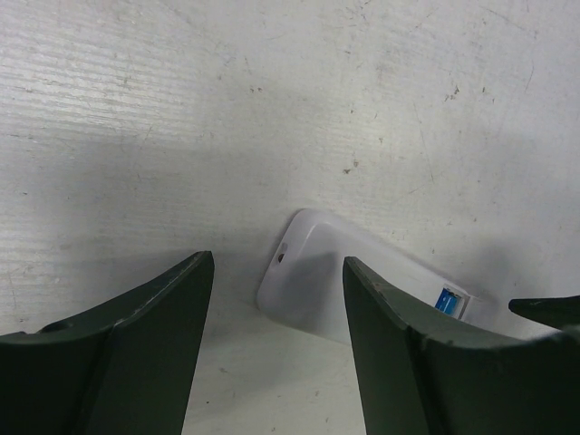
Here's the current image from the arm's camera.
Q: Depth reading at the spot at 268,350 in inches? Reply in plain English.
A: The distance between the camera and the spot at 268,350 comes out to 6.9 inches.
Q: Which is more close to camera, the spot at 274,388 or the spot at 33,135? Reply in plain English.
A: Comparing the spot at 274,388 with the spot at 33,135, the nearer to the camera is the spot at 33,135.
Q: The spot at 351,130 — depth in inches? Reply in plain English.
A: From the viewpoint of this photo, the spot at 351,130 is 6.8 inches away.
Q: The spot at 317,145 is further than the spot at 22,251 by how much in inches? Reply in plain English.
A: Compared with the spot at 22,251, the spot at 317,145 is farther from the lens by 1.8 inches.
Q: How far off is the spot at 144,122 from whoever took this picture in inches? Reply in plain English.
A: In camera coordinates, the spot at 144,122 has a depth of 5.2 inches.
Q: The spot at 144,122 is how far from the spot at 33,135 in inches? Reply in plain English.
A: The distance of the spot at 33,135 from the spot at 144,122 is about 1.4 inches.
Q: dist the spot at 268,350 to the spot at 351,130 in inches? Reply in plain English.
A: As the crow flies, the spot at 268,350 to the spot at 351,130 is 4.5 inches.
